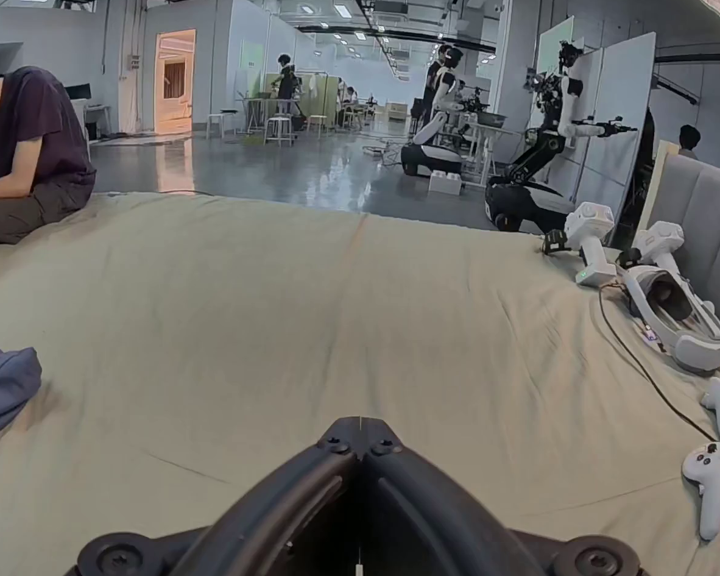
farther from camera: the surface at column 96, row 481 than the surface at column 456, row 369? (Y/N)
Answer: N
Is the distance from the camera to the surface at column 186, row 202 smaller than the distance from the camera to the surface at column 390, row 517? (Y/N)
Answer: N
Can you tell how far the surface at column 225, row 1 is from the camera? In inches, please. Number only.
Answer: 186.5
Estimate depth: the surface at column 211, row 41. In inches, please. Number only.
Answer: 202.5
